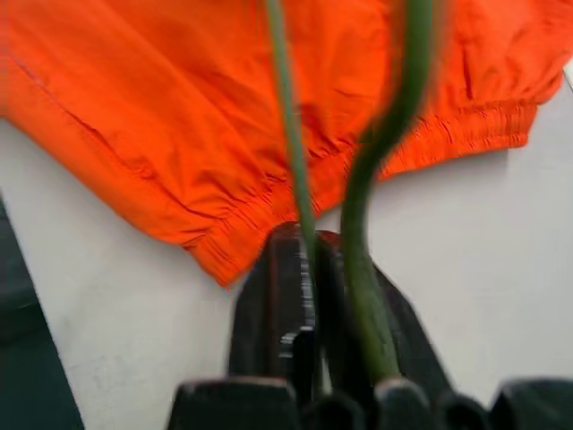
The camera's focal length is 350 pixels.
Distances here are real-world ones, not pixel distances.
Determine the distance from point (64, 126) to point (141, 173).
Answer:
Approximately 0.037 meters.
what is distance of point (532, 72) to the camera
Answer:
Approximately 0.209 meters.
Tell me how far it is between point (427, 124) and point (179, 153).
Answer:
Approximately 0.137 meters.
Which is further off, point (427, 124) or point (141, 173)?
Answer:
Point (427, 124).
Tell me if point (104, 65) is beyond 0.24 meters from the camera. Write 1 for yes and 0 for no.
Answer:
0
Report the point-to-point distance between point (104, 65) and point (532, 72).
Answer:
Approximately 0.235 meters.
How far does point (179, 153) lie from the point of view of this shot?
Answer:
Approximately 0.153 meters.
What's the distance to point (50, 94) from the camera position?
Answer:
Approximately 0.151 meters.
